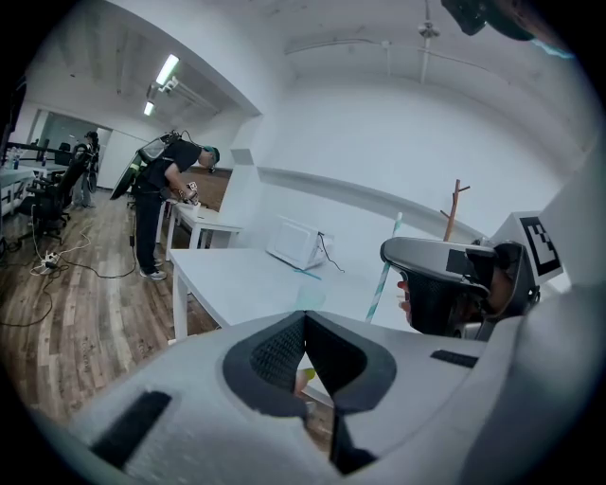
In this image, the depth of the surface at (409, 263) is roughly 112 millimetres.
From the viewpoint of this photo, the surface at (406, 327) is 518 millimetres away.
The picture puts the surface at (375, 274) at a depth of 1154 millimetres.
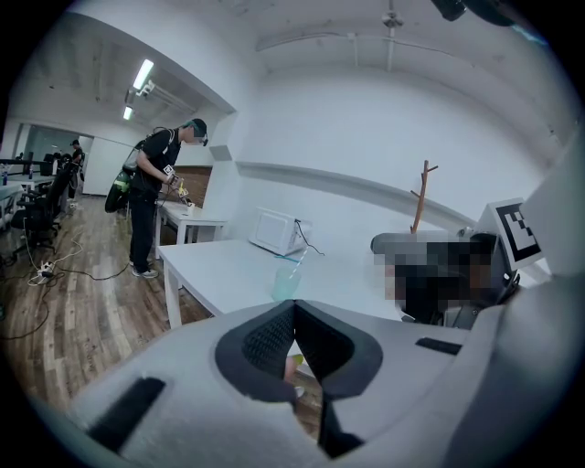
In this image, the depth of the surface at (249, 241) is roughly 955 millimetres.
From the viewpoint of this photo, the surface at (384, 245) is 134 millimetres away.
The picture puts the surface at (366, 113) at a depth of 991 millimetres.
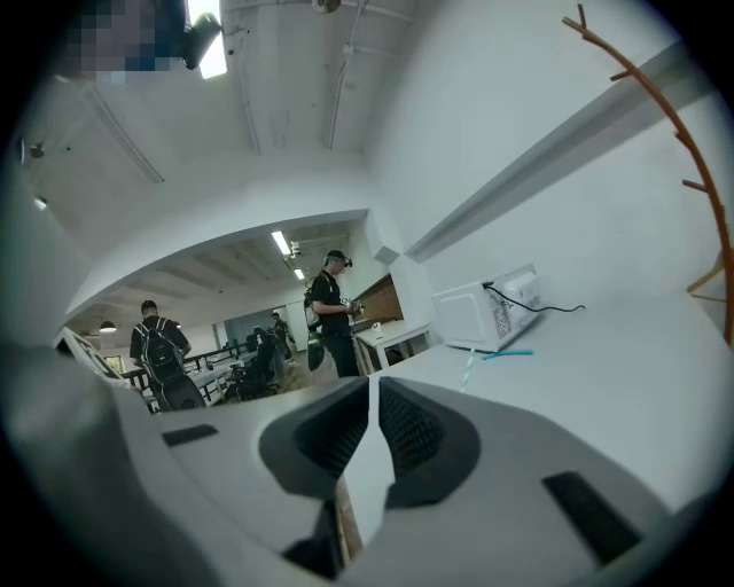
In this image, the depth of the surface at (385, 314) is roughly 3322 millimetres.
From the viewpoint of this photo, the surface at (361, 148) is 1947 millimetres away.
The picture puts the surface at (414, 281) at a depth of 1774 millimetres.
